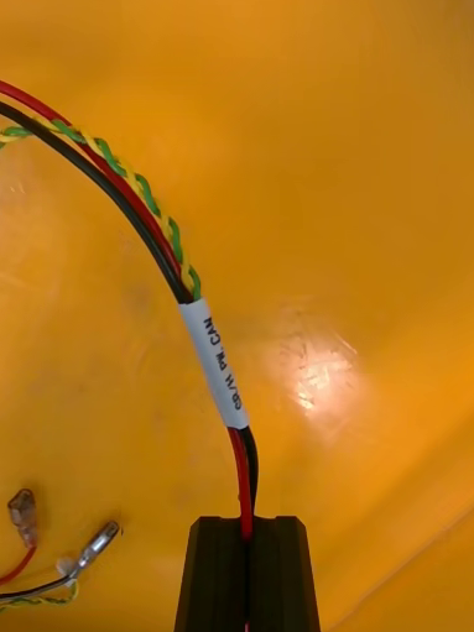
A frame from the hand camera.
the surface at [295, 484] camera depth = 16.8 centimeters
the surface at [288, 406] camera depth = 14.8 centimeters
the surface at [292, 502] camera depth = 17.3 centimeters
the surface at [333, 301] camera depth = 13.1 centimeters
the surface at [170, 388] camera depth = 13.9 centimeters
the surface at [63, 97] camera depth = 9.7 centimeters
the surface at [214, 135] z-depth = 10.5 centimeters
